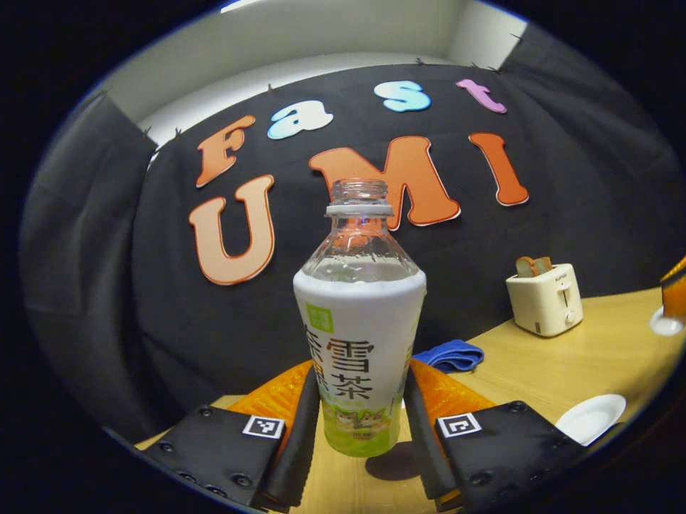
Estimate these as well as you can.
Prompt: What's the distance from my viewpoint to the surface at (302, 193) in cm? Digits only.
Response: 56.7

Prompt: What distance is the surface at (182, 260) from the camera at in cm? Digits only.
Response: 57.7

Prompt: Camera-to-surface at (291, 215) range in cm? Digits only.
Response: 56.0

